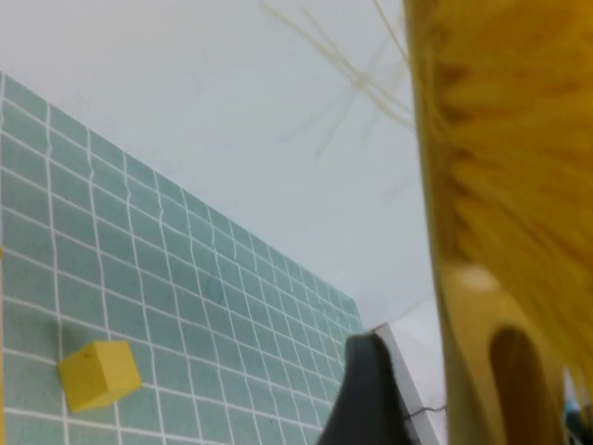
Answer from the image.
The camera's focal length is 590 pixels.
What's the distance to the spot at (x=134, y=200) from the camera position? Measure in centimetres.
66.3 centimeters.

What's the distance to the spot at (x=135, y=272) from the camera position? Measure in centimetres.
59.3 centimeters.

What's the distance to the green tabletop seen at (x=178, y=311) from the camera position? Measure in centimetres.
62.3 centimeters.

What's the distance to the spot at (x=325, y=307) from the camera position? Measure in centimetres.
102.0 centimeters.

